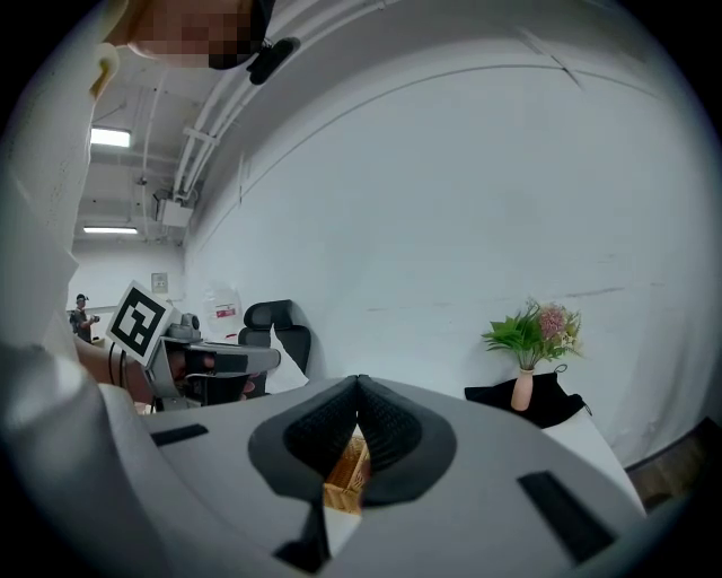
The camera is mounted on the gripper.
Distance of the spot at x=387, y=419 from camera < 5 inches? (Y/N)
Y
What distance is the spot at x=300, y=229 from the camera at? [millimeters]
about 859 millimeters
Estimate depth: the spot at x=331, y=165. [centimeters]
about 75 centimeters
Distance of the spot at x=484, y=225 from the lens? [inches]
about 18 inches
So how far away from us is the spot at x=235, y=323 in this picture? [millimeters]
about 1240 millimeters
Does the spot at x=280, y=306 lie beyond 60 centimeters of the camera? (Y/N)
Y
